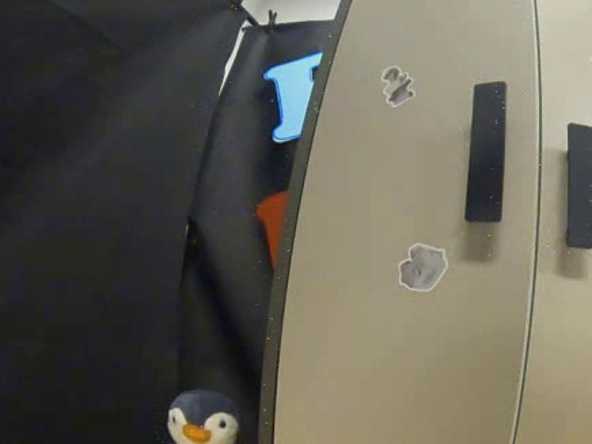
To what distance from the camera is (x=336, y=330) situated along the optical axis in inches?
16.23

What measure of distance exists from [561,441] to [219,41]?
4.609ft

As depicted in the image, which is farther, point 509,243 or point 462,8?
point 462,8

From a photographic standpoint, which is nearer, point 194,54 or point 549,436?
point 549,436

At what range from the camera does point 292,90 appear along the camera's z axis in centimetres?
132.7

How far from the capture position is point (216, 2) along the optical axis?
120.9 cm

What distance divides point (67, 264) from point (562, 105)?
88.6 cm

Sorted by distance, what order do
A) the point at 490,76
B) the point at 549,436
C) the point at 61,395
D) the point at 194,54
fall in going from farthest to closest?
1. the point at 194,54
2. the point at 61,395
3. the point at 490,76
4. the point at 549,436

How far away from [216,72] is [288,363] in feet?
3.69

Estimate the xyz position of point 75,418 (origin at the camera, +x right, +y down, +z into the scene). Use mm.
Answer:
(-507, 428, 761)

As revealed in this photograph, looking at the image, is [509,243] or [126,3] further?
[126,3]

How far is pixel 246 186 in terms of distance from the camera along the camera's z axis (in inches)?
48.86

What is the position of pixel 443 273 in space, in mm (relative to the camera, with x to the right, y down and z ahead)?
(126, 50, 362)

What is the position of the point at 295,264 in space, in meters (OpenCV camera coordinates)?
(-0.001, 0.050, 0.468)

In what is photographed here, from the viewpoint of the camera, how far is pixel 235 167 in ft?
4.14

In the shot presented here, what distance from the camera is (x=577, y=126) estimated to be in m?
0.35

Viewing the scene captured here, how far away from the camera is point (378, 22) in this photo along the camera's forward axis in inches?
20.47

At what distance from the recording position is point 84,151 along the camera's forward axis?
2.796ft

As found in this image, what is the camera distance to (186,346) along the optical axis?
1.15 meters

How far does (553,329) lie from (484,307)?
68mm

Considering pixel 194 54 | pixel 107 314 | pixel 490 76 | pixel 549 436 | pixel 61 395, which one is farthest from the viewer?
pixel 194 54

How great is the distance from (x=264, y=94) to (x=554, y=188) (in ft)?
3.80

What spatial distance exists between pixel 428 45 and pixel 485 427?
455 millimetres
